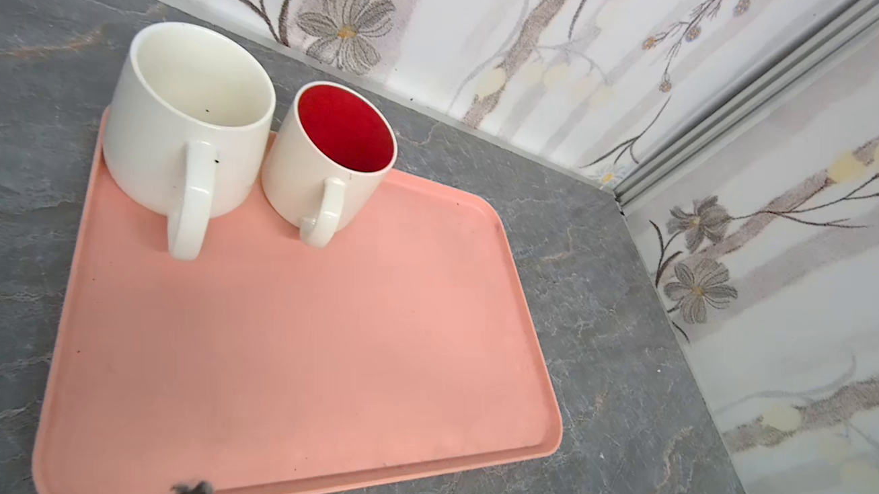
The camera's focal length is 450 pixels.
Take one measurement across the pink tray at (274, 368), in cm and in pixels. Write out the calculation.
True span ≈ 38.1 cm
Opposite edges: (58, 337), (545, 368)
Apparent span = sqrt((545 - 58)^2 + (368 - 337)^2) = 488 px
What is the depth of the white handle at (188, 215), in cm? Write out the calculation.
True span ≈ 6.8 cm
Opposite edges: (178, 258), (207, 142)
Apparent span = sqrt((207 - 178)^2 + (258 - 142)^2) = 120 px
Depth = focal length * true span / apparent span = 450 * 6.8 / 120 = 25.5 cm
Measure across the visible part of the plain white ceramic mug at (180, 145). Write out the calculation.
True span ≈ 11.5 cm
Opposite edges: (157, 212), (220, 35)
Apparent span = sqrt((220 - 157)^2 + (212 - 35)^2) = 188 px
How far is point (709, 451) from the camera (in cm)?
57.8
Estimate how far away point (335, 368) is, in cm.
32.6
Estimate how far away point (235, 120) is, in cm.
31.2
